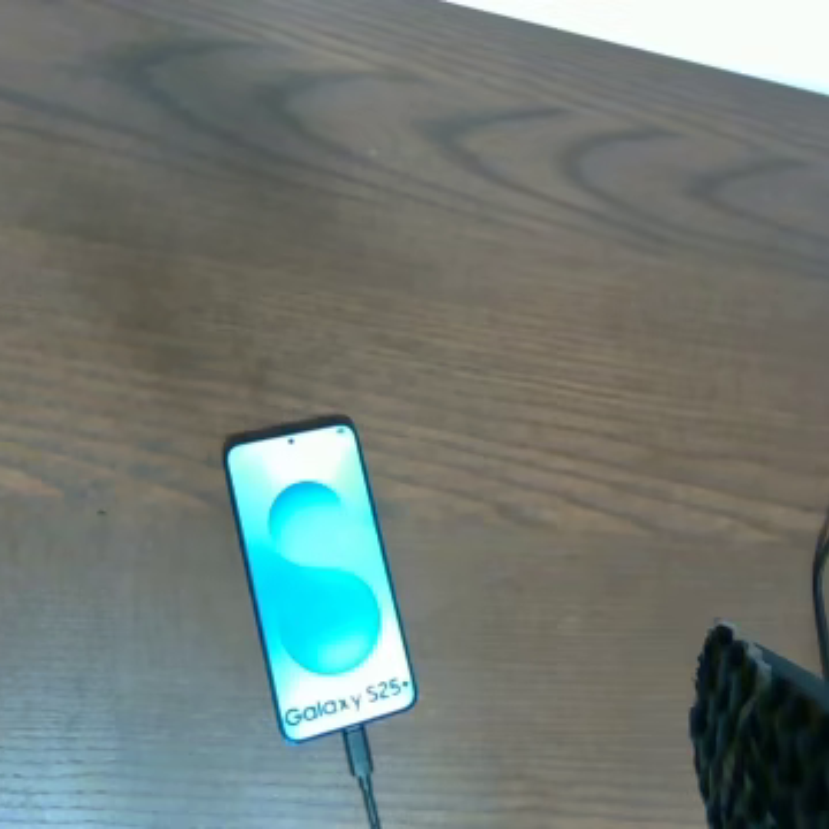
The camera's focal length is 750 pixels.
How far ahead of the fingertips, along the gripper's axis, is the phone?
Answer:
about 23.5 cm
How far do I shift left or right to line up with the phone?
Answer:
0.7 cm left
